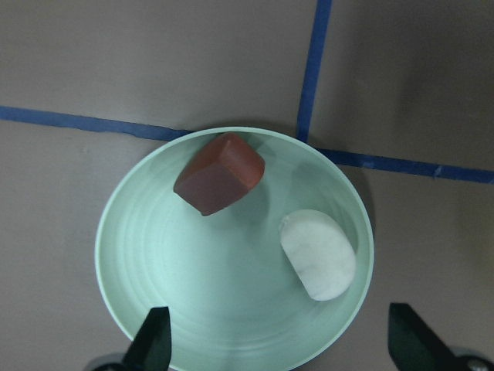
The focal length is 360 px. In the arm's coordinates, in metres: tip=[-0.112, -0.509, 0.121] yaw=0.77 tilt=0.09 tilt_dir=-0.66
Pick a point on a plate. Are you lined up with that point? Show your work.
Plate: at (244, 313)
Going straight down, the gripper lands at: (264, 231)
Gap right in the picture ≈ -0.018 m
Gap up in the picture ≈ -0.070 m
Picture right, in the arm's axes = (cos(yaw), sin(yaw)) = (cos(0.77), sin(0.77)) = (0.718, 0.696)
Picture up, in the arm's axes = (-sin(yaw), cos(yaw)) = (-0.696, 0.718)
Move = gap right × picture right + gap up × picture up = -0.018 × (0.718, 0.696) + (-0.070) × (-0.696, 0.718) = (0.036, -0.063) m
Goal = tip + move = (-0.112, -0.509) + (0.036, -0.063) = (-0.076, -0.572) m
Distance to move = √(0.036² + (-0.063)²) = 0.073 m
Lined up (within 0.02 m)? 0.073 ≥ 0.02, so no
